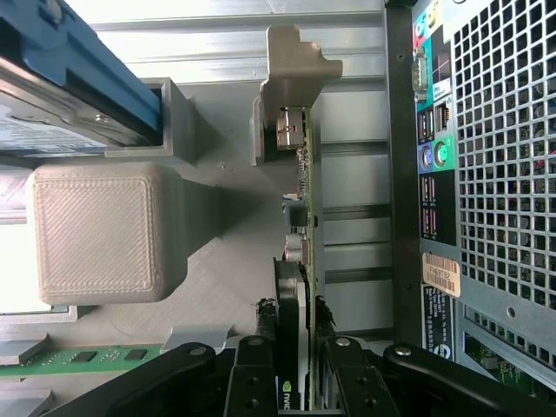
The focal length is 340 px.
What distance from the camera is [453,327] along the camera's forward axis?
20.0 cm

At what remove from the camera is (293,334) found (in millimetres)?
129

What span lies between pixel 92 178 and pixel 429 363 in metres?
0.097

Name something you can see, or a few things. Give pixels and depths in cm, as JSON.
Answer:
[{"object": "graphics card", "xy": [305, 217], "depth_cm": 14.1}]

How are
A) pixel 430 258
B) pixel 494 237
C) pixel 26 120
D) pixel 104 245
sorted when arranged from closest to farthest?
1. pixel 104 245
2. pixel 26 120
3. pixel 494 237
4. pixel 430 258

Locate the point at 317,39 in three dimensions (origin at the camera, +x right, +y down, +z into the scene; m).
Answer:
(0.025, -0.108, 0.212)

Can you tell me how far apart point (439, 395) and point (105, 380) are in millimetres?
202

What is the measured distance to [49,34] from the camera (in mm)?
86

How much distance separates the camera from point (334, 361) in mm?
94

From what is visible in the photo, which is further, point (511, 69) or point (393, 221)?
point (393, 221)

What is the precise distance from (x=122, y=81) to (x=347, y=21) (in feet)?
0.491

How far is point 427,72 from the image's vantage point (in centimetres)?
18.1

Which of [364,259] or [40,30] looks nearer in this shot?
[40,30]

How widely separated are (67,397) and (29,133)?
171mm

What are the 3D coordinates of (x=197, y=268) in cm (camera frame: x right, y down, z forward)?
(-4.9, 3.4, 21.2)

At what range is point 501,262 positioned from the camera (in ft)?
0.437

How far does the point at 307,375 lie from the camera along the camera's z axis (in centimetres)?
12.9

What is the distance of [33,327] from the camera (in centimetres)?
20.7
